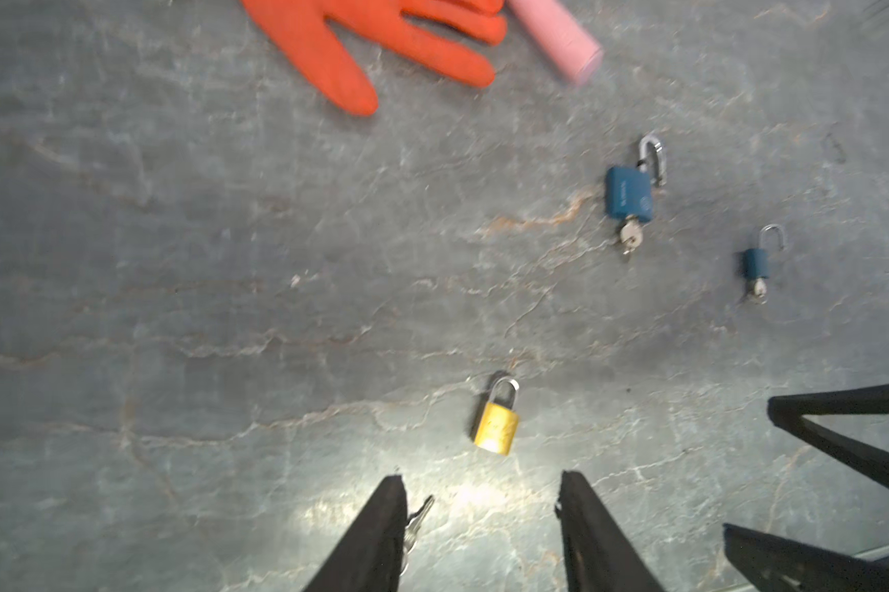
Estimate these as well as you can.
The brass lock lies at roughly 208 mm from the camera.
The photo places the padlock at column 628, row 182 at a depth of 260 mm.
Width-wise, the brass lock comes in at 23 mm.
